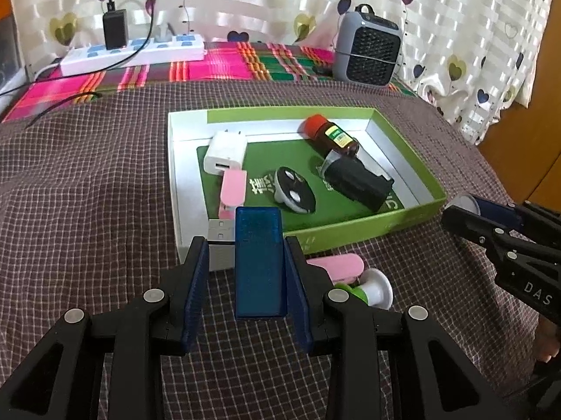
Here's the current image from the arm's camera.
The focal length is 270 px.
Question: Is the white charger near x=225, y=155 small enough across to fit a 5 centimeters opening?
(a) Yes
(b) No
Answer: a

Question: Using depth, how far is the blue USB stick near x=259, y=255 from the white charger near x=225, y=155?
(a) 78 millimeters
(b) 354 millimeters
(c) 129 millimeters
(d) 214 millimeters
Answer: c

